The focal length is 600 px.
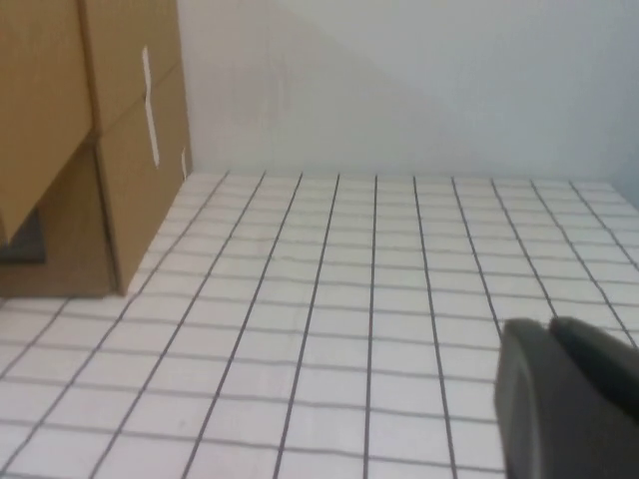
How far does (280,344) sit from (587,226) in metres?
0.380

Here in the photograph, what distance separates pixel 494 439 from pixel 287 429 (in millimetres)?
119

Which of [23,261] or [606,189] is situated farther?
[606,189]

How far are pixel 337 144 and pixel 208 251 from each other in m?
0.262

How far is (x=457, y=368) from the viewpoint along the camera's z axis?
0.409m

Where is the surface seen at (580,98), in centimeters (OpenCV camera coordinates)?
(31.0, -17.1, 70.2)

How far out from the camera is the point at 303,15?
2.211 feet

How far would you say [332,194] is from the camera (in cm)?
70.3

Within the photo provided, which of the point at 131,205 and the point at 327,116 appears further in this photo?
the point at 327,116

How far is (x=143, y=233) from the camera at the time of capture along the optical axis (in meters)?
0.539

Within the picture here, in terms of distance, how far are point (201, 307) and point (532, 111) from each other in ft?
1.540

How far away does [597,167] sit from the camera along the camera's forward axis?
742mm

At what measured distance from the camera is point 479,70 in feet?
2.272

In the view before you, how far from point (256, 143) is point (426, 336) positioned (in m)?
0.399

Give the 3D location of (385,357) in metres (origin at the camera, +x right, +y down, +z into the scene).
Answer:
(0.051, 0.077, 0.418)

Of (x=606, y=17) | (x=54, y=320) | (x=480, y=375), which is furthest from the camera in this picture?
(x=606, y=17)

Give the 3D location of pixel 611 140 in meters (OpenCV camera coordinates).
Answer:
(0.357, -0.127, 0.725)

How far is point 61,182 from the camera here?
1.415ft

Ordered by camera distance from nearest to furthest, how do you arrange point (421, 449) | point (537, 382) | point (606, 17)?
point (537, 382), point (421, 449), point (606, 17)

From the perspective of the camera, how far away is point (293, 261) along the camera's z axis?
0.546m

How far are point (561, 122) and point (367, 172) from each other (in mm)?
234

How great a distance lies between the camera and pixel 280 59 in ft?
2.296
